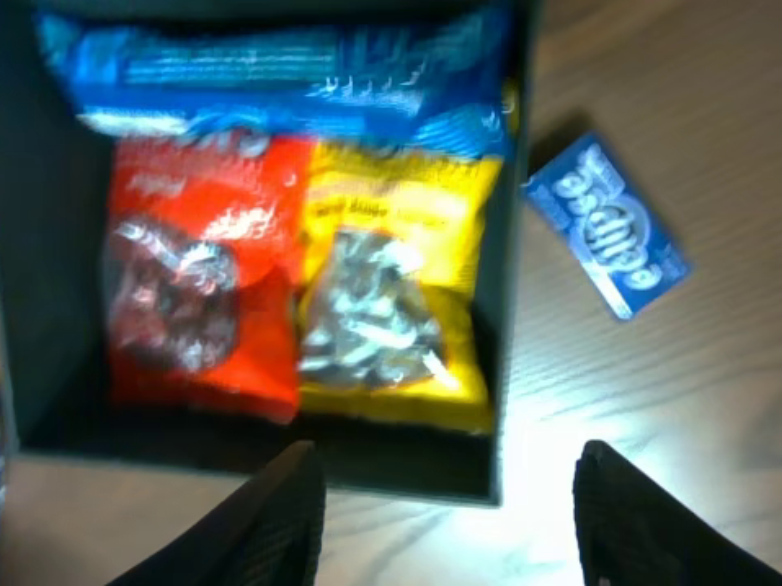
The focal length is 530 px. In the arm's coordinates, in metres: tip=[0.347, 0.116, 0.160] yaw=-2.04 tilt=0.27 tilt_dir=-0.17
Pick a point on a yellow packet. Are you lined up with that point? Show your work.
Yellow packet: pixel (392, 266)
Where the gripper would land: (472, 308)
Gap right in the image ≈ -0.035 m
Gap up in the image ≈ 0.022 m
Image right, in the arm's axes = (cos(yaw), sin(yaw)) = (cos(-2.04), sin(-2.04)) = (-0.452, -0.892)
Image up, in the arm's axes = (-sin(yaw), cos(yaw)) = (0.892, -0.452)
Move = gap right × image right + gap up × image up = -0.035 × (-0.452, -0.892) + 0.022 × (0.892, -0.452) = (0.035, 0.021) m
New position = tip + move = (0.347, 0.116) + (0.035, 0.021) = (0.382, 0.137) m
Length of the move = √(0.035² + 0.021²) = 0.041 m
Lined up (within 0.02 m)? 0.041 ≥ 0.02, so no
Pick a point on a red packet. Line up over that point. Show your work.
Red packet: pixel (195, 266)
Where the gripper would land: (472, 308)
Gap right in the image ≈ -0.120 m
Gap up in the image ≈ 0.021 m
Image right, in the arm's axes = (cos(yaw), sin(yaw)) = (cos(-2.04), sin(-2.04)) = (-0.452, -0.892)
Image up, in the arm's axes = (-sin(yaw), cos(yaw)) = (0.892, -0.452)
Move = gap right × image right + gap up × image up = -0.120 × (-0.452, -0.892) + 0.021 × (0.892, -0.452) = (0.073, 0.098) m
New position = tip + move = (0.347, 0.116) + (0.073, 0.098) = (0.420, 0.214) m
Length of the move = √(0.073² + 0.098²) = 0.122 m
Lined up before moving (within 0.02 m)? 0.122 ≥ 0.02, so no
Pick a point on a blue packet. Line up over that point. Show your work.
Blue packet: pixel (268, 72)
Where the gripper would land: (472, 308)
Gap right in the image ≈ -0.076 m
Gap up in the image ≈ 0.096 m
Image right, in the arm's axes = (cos(yaw), sin(yaw)) = (cos(-2.04), sin(-2.04)) = (-0.452, -0.892)
Image up, in the arm's axes = (-sin(yaw), cos(yaw)) = (0.892, -0.452)
Move = gap right × image right + gap up × image up = -0.076 × (-0.452, -0.892) + 0.096 × (0.892, -0.452) = (0.120, 0.024) m
New position = tip + move = (0.347, 0.116) + (0.120, 0.024) = (0.467, 0.140) m
Length of the move = √(0.120² + 0.024²) = 0.122 m
Lined up before moving (within 0.02 m)? 0.122 ≥ 0.02, so no
